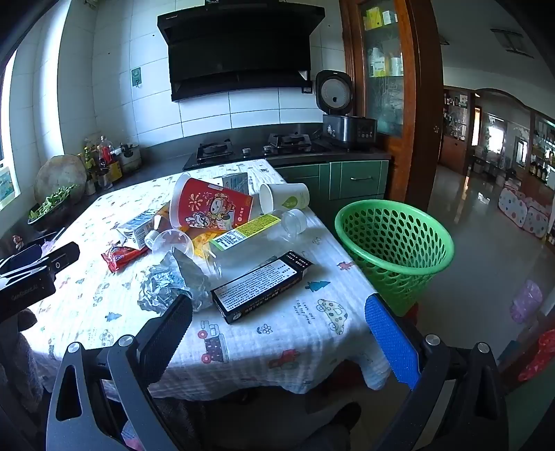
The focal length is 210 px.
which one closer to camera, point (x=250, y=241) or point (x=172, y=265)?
Point (x=172, y=265)
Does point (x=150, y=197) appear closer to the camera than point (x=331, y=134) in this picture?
Yes
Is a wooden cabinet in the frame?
Yes
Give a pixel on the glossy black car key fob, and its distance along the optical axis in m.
I can't spot any glossy black car key fob.
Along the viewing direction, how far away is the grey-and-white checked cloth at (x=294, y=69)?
I'd need a view that shows the grey-and-white checked cloth, and this one doesn't.
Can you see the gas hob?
Yes
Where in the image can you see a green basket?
(x=395, y=243)
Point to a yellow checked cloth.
This photo doesn't show any yellow checked cloth.
